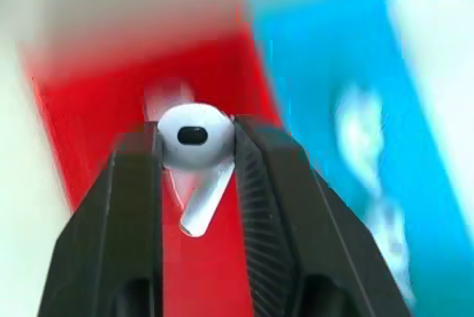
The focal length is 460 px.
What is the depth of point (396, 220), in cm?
20.1
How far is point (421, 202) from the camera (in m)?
0.205
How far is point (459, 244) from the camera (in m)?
0.204
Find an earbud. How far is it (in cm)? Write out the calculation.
Position in the image: (197, 133)
Opposite edges: (196, 103), (196, 170)
Size in pixels = 170 − 103 = 67 px
Real size ≈ 1.5 cm
Depth = focal length × real size / size in pixels = 460 × 1.5 / 67 = 10.3 cm
